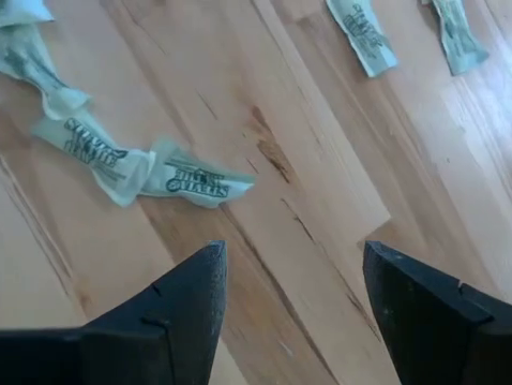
<question>Compared with the green-and-white packet at (x=372, y=39), is the green packet at (x=189, y=178) down or up in the picture?
1) up
2) down</question>
<answer>2</answer>
<question>Pick left or right: which side of the green packet at (x=189, y=178) is the hand on in the photo?
1) left
2) right</question>
<answer>2</answer>
<question>Compared to the green-and-white packet at (x=372, y=39), is the green packet at (x=189, y=178) more to the left or to the right in this photo?
1) right
2) left</question>
<answer>2</answer>
